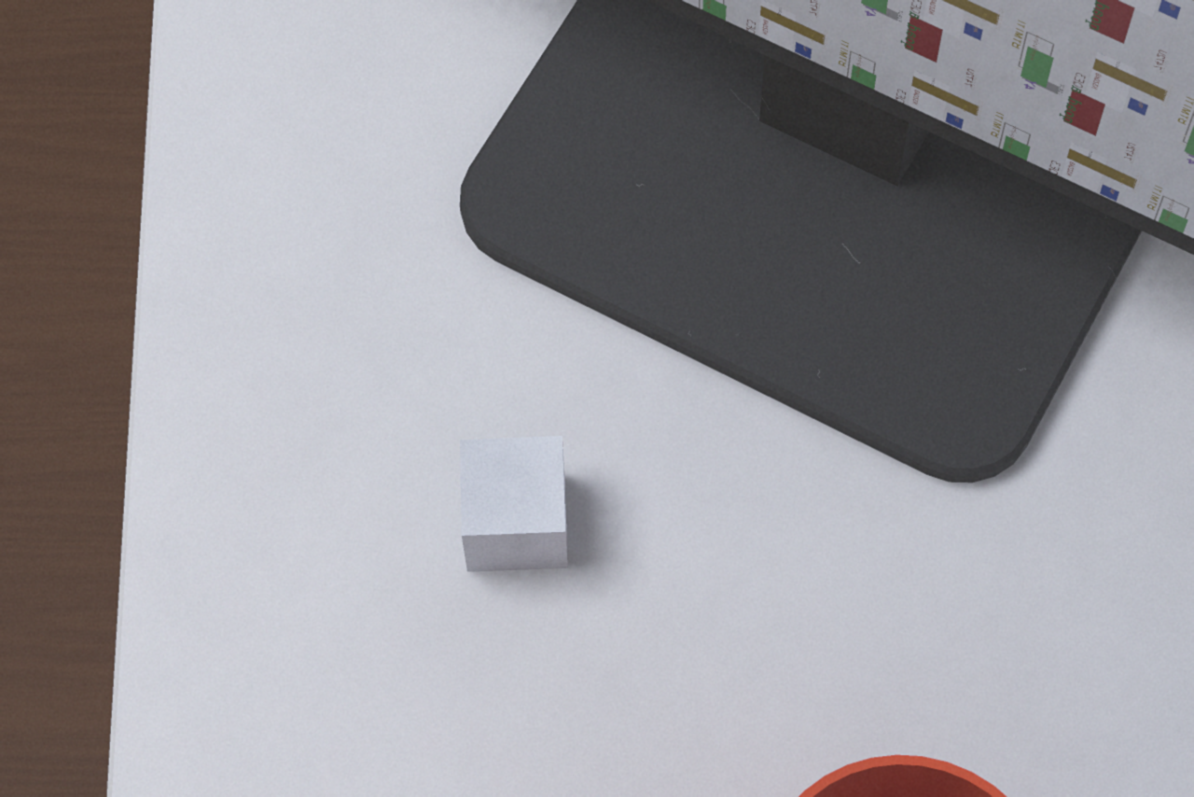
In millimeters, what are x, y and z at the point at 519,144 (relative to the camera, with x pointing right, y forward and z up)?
(-28, 993, 91)

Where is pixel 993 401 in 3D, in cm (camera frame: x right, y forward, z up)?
(13.5, 95.0, -0.1)

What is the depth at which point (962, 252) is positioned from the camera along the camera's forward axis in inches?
38.32

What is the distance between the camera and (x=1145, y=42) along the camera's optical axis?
0.813 metres

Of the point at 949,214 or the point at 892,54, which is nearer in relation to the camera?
the point at 892,54

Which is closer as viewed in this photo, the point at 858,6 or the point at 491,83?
the point at 858,6

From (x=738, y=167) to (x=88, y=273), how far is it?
41.26 inches

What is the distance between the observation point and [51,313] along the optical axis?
6.372 ft

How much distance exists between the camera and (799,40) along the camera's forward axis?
0.913m

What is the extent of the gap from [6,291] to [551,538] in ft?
3.664

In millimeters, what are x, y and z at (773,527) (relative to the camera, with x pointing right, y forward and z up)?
(60, 943, -44)

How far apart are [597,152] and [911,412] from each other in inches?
5.80

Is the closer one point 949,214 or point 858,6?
point 858,6

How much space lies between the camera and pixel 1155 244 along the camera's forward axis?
3.231 feet

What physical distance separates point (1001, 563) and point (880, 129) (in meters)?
0.154

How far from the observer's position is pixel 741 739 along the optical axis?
2.997 ft

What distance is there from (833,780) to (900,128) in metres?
0.240

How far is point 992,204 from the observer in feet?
3.218

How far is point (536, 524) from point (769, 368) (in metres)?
0.106

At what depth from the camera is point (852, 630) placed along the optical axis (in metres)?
0.928

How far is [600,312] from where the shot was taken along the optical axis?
97.4 centimetres
